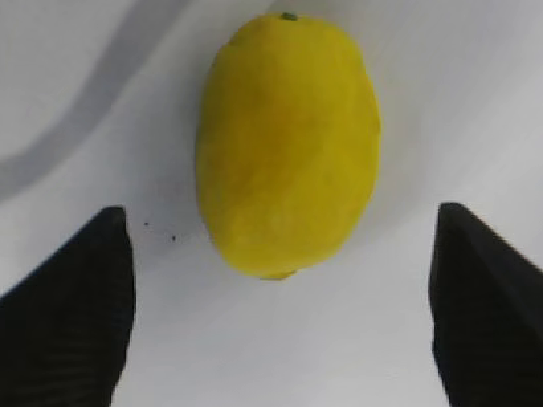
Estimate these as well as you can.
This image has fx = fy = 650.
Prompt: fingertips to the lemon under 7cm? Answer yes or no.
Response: yes

